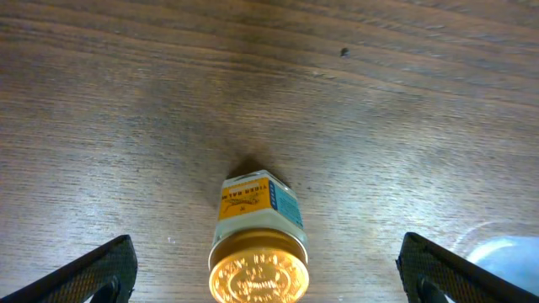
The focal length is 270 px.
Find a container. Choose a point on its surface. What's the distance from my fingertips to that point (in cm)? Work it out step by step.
Where the fingertips would meet: pixel (267, 248), depth ≈ 9.5 cm
Container: pixel (258, 259), depth ≈ 9.8 cm
Ahead = object depth − fingertip depth = 9.8 − 9.5 = 0.3 cm
Right of the fingertips ≈ -0.3 cm
Down from the fingertips ≈ 0.5 cm
Distance = √(ahead² + right² + down²) = √(0.3² + (-0.3)² + 0.5²) = 0.7 cm
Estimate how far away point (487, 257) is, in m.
0.186
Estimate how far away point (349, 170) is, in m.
0.145
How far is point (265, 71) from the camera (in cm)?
11.8
